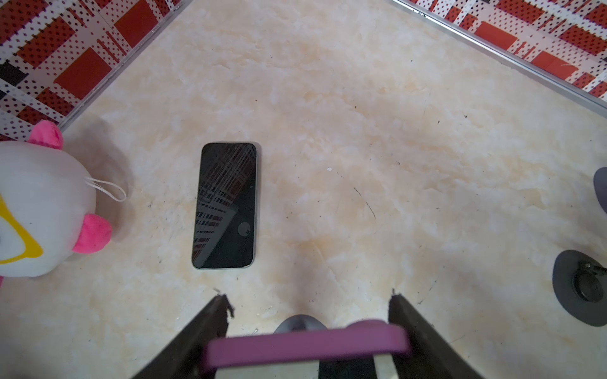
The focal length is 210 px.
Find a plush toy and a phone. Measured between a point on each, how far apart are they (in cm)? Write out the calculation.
Plush toy: pixel (55, 208), depth ≈ 19.7 cm
Phone: pixel (224, 226), depth ≈ 25.7 cm
Offset in the image plane ≈ 13.6 cm
Depth offset = 25.7 − 19.7 = 6.0 cm
Total distance = √(offset in the image plane² + depth offset²) = √(13.6² + 6.0²) = 14.9 cm
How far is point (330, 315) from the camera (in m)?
0.25
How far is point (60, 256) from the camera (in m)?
0.21
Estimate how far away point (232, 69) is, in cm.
32.2
